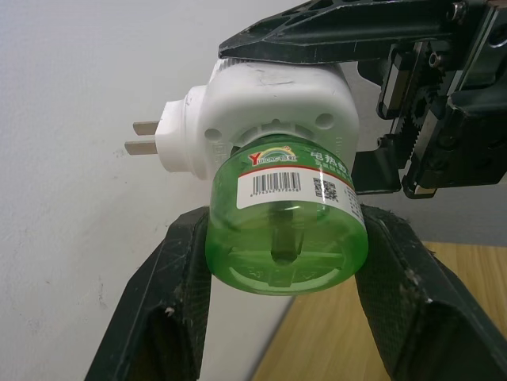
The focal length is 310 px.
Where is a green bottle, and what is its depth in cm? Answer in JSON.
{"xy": [287, 232], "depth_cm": 6.9}
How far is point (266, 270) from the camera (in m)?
0.077
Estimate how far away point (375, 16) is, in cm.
8.6
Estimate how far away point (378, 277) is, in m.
0.072
